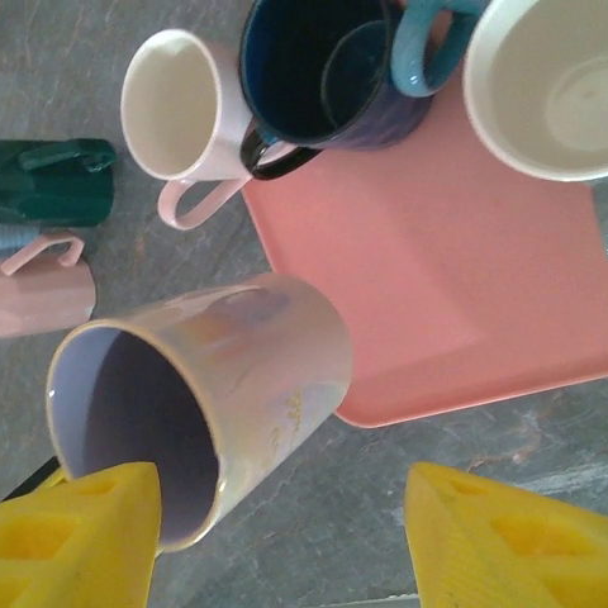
fingertip plane to the white mug at pixel column 184, row 110 = 26 centimeters
left or right from the jaws to the small pink mug at pixel column 27, row 294 = left
tool tip to the dark blue mug at pixel column 319, row 89 along axis = 28 centimeters
alignment offset from the tool axis to the dark blue mug at pixel column 319, row 89 = right by 2 centimeters, up by 6 centimeters
TCP approach distance the small pink mug at pixel column 27, row 294 = 35 centimeters
Vertical TCP aim correction toward the white mug at pixel column 184, row 110 (wrist cam) = up
